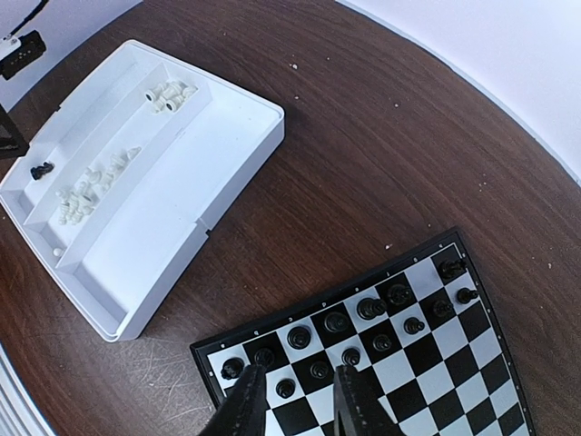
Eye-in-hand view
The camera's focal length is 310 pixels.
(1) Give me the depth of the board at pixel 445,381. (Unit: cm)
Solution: About 23.3cm.
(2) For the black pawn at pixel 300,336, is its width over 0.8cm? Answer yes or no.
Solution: Yes.
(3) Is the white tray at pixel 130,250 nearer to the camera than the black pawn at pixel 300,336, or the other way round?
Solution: The black pawn.
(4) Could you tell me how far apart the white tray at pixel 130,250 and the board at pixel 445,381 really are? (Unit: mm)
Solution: About 332mm.
